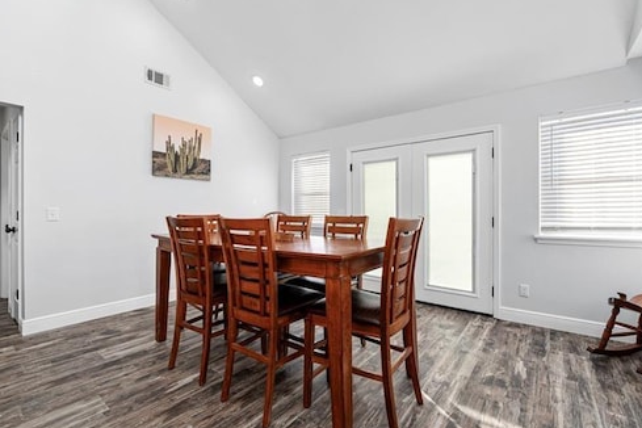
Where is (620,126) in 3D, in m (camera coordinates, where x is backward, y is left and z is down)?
(-2.72, -2.58, -0.75)

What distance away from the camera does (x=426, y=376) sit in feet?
7.20

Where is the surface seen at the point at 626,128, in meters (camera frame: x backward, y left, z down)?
(-2.69, -2.61, -0.73)

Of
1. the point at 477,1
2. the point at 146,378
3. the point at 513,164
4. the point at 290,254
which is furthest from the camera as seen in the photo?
the point at 513,164

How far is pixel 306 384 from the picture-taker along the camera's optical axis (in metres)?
1.84

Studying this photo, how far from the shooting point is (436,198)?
3.70 m

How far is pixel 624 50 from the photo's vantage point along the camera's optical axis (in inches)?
102

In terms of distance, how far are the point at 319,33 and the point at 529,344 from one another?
11.5 ft

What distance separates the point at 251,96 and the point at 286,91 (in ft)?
2.11

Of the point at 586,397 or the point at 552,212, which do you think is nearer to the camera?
the point at 586,397

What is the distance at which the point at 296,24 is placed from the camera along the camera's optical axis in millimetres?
3331

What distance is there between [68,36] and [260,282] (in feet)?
10.8

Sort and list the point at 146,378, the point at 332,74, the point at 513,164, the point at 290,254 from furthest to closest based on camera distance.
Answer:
the point at 332,74, the point at 513,164, the point at 146,378, the point at 290,254

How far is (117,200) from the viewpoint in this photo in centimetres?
352

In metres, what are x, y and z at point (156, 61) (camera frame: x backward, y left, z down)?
(-3.79, 1.92, -1.80)

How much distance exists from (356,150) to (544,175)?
7.17ft

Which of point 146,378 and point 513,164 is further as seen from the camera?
point 513,164

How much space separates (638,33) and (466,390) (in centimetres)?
284

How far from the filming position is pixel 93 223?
3361mm

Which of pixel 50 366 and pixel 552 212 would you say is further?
pixel 552 212

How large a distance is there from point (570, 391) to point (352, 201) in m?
2.98

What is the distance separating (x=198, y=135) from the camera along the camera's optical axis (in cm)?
418

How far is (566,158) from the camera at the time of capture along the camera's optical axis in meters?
2.94
